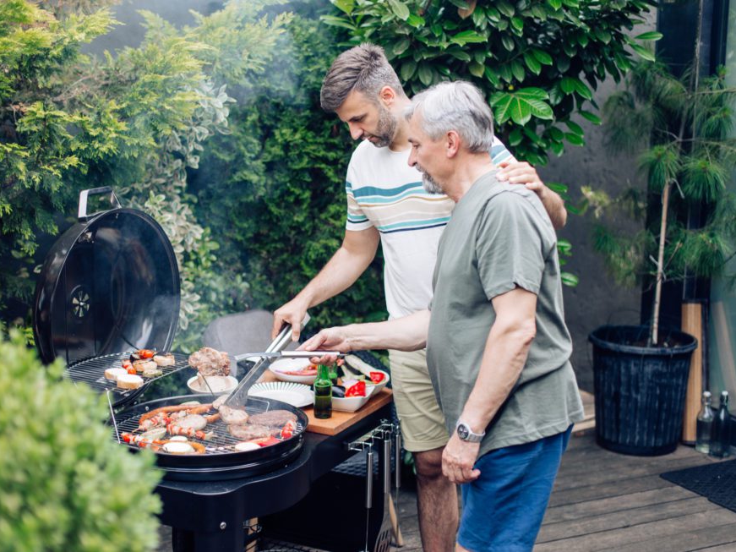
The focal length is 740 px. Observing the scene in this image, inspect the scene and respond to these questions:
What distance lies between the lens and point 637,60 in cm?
509

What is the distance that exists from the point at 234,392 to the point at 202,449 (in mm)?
331

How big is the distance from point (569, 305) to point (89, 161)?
3926mm

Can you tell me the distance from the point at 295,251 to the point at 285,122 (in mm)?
800

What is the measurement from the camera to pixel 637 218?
5.27m

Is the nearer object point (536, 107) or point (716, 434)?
point (536, 107)

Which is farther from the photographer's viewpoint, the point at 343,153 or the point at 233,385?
the point at 343,153

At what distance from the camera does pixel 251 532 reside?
323 cm

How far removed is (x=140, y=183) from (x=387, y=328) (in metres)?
1.77

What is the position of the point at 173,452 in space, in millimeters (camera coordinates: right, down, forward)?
(-551, 500, 2095)

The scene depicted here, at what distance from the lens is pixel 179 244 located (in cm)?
399

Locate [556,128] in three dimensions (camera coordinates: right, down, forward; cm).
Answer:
(107, -84, 424)

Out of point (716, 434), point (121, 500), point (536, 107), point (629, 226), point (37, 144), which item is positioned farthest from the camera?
point (629, 226)

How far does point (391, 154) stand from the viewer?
126 inches

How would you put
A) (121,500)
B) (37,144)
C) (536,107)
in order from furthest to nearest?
(536,107) → (37,144) → (121,500)

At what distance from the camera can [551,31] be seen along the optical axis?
13.7 feet

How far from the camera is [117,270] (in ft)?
9.57

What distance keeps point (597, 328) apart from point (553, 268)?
131 inches

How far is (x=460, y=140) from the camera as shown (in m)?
2.37

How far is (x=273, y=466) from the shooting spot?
2.18 m

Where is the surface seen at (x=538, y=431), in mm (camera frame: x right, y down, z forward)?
(524, 477, 2288)

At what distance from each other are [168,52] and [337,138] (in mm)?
1314

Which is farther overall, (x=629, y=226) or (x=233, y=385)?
(x=629, y=226)
